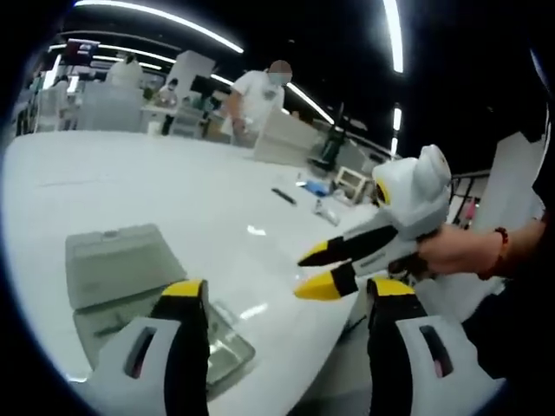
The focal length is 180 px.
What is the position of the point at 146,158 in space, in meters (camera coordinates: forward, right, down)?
(0.513, -0.503, -0.158)

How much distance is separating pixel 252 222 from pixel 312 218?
0.26 m

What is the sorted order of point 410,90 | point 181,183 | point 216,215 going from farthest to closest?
point 410,90 → point 181,183 → point 216,215

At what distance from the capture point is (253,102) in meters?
1.36

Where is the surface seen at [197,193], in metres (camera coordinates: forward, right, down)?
(0.466, -0.242, -0.022)

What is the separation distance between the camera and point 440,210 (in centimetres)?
12.3

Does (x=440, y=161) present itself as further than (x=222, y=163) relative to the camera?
No

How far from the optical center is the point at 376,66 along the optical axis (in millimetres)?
2317

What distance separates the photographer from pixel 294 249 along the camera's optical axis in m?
0.42

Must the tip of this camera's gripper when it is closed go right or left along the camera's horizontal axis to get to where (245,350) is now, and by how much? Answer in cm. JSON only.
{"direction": "left", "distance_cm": 3.6}

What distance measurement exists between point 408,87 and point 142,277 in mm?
3942

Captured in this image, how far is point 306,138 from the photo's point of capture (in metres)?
1.45

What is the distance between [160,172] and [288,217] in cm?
42.9

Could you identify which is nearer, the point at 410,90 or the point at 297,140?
the point at 297,140

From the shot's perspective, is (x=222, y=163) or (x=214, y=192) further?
(x=222, y=163)

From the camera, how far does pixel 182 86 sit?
11.895 ft

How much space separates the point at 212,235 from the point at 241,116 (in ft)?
4.26

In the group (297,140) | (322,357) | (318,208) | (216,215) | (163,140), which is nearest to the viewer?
(322,357)

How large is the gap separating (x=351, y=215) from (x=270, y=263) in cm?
67.4

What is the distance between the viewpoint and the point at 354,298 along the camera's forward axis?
327mm

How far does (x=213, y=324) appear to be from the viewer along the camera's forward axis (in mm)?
166

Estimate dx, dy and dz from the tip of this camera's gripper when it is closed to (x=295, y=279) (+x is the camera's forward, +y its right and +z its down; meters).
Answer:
(0.203, 0.021, 0.096)

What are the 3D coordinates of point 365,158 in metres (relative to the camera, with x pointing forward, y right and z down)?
(4.952, 2.346, -1.281)

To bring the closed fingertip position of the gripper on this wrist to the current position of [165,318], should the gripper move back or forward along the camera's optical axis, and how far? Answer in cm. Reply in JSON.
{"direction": "back", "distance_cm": 6.9}

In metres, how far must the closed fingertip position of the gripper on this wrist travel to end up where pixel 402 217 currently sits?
0.11

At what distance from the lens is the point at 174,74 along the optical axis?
11.065 feet

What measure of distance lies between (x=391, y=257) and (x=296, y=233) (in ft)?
1.19
